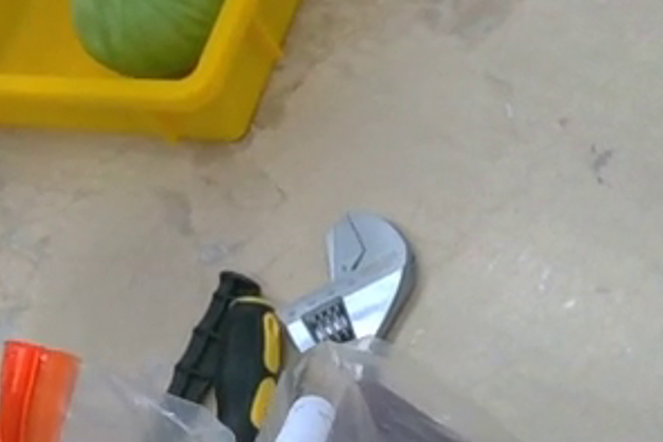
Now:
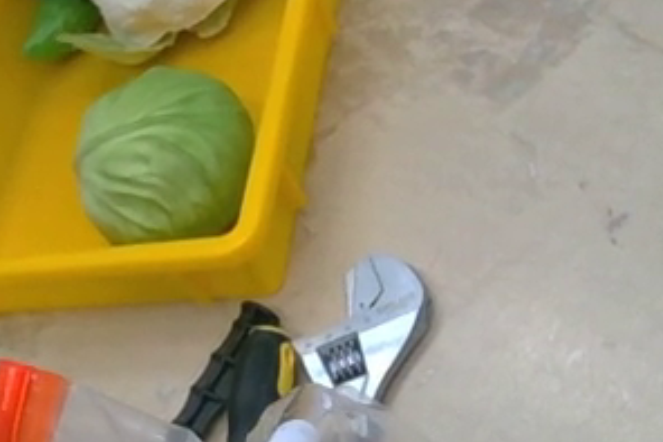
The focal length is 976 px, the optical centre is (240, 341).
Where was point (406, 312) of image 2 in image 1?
[390, 272]
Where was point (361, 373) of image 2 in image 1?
[350, 338]
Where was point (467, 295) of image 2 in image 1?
[452, 247]
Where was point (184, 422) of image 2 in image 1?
[180, 394]
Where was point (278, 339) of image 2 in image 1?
[261, 310]
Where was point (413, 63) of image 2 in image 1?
[377, 6]
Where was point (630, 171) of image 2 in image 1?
[612, 105]
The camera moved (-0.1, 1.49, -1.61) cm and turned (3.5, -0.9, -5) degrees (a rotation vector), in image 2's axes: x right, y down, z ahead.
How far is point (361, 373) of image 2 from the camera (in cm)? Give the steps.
In image 1: (350, 338)
Lens distortion: small
With the camera's turn undone = (350, 338) rotated by (-3.5, 0.9, 5) degrees = (363, 408)
Shift in y = 408 − 373 = 35 px
Pixels from centre = 408 − 341 = 67 px
Depth = (focal length × move down − pixels from centre × move ahead) / shift = (976 × 1.49 − 67 × (-1.61)) / 35 = (1454.24 − (-107.87)) / 35 = 1562.11 / 35 = 44.6 cm
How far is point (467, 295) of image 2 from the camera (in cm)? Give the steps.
In image 1: (452, 247)
Lens distortion: small
With the camera's turn undone = (452, 247) rotated by (-3.5, 0.9, 5) degrees = (472, 326)
Shift in y = 326 − 295 = 31 px
Pixels from centre = 326 − 341 = -15 px
Depth = (focal length × move down − pixels from centre × move ahead) / shift = (976 × 1.49 − (-15) × (-1.61)) / 31 = (1454.24 − 24.15) / 31 = 1430.09 / 31 = 46.1 cm
